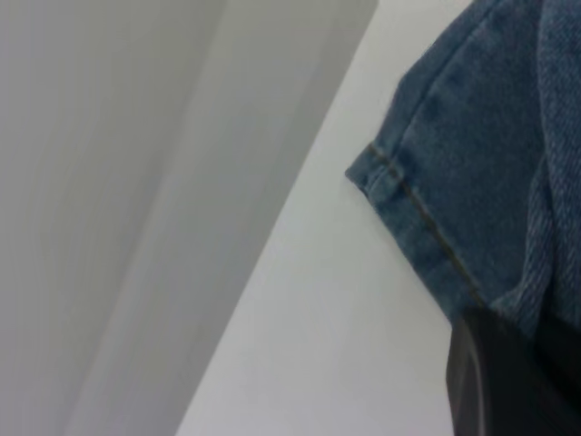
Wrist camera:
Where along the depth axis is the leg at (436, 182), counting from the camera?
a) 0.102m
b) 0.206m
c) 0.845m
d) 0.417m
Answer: b
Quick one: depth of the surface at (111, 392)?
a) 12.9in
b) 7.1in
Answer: a
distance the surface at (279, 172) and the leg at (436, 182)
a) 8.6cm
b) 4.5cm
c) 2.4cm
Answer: a
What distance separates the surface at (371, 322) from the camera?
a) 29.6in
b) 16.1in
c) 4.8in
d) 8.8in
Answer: d
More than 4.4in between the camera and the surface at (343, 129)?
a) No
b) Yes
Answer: b
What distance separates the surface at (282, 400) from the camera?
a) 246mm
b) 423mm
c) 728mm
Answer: a
